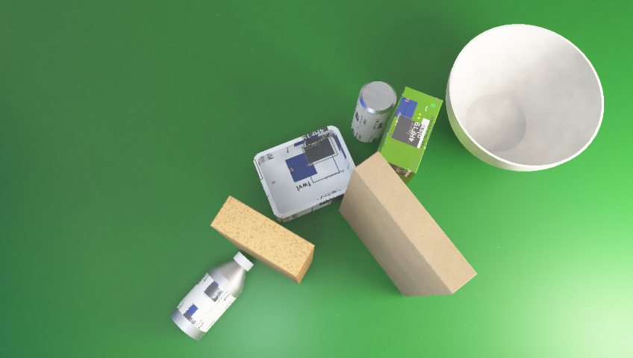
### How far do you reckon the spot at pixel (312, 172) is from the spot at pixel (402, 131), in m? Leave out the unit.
0.22

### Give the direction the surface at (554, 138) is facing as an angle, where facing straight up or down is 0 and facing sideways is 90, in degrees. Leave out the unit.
57

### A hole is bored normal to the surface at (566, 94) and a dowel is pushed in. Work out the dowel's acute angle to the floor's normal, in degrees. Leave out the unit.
65

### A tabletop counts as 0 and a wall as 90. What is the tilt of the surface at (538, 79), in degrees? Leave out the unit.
58

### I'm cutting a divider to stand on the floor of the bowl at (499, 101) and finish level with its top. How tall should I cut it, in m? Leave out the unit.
0.12

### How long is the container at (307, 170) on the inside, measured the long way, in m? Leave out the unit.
0.13

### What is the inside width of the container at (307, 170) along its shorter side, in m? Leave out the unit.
0.10

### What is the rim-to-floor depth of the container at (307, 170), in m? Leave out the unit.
0.03

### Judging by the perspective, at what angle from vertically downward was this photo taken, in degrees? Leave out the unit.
14

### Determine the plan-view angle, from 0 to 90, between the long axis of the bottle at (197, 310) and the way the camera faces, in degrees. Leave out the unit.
36

